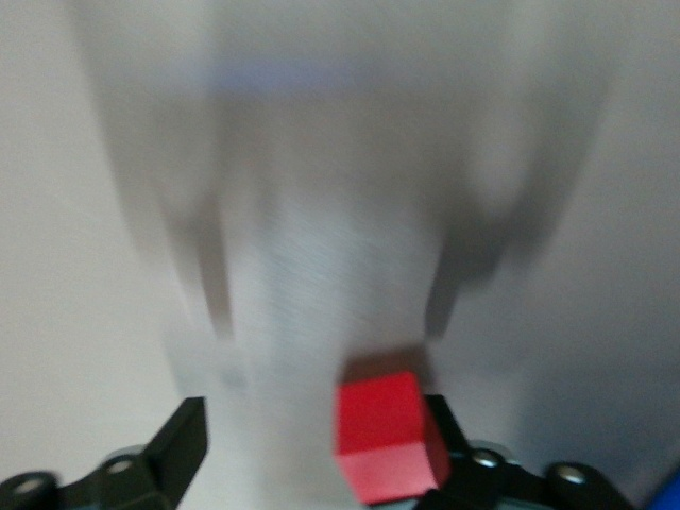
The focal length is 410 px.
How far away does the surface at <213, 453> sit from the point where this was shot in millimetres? Maybe 228 millimeters.
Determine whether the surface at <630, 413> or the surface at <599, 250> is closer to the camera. That would be the surface at <599, 250>.
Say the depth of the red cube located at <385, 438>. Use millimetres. The red cube located at <385, 438> sits about 161 millimeters away.
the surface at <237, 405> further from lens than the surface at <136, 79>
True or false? true
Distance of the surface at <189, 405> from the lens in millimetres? Roughly 141 millimeters.
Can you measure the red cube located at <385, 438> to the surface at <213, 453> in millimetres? That's roughly 118 millimeters.
